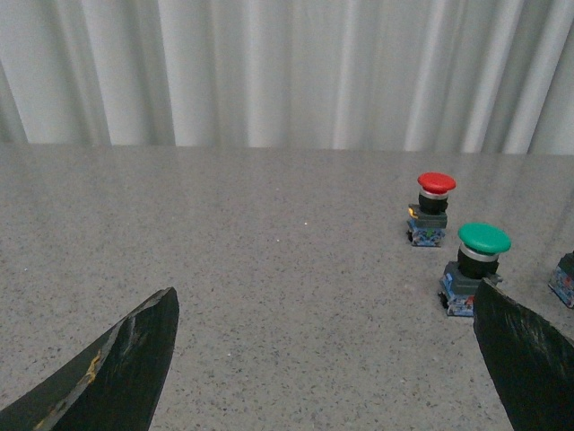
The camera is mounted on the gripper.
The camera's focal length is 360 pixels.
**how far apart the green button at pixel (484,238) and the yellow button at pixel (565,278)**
11.7 cm.

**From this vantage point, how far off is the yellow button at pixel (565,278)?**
32.6 cm.

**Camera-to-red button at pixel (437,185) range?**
35.8 cm.

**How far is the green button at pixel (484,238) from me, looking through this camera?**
28.1 cm.

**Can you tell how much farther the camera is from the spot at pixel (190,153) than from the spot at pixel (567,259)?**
32.9 cm.

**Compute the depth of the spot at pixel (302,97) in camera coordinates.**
66.2 cm.

